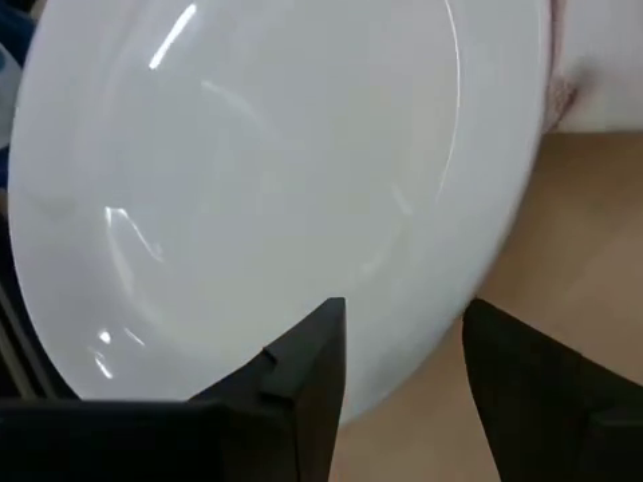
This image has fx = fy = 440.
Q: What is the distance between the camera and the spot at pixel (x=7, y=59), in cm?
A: Estimated at 23 cm.
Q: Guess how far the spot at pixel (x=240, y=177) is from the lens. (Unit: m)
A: That's 0.19 m.
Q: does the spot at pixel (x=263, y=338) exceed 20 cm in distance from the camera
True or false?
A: false
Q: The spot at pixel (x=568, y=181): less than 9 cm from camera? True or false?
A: false
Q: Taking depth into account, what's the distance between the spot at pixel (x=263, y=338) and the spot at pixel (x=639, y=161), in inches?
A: Estimated: 6 in.
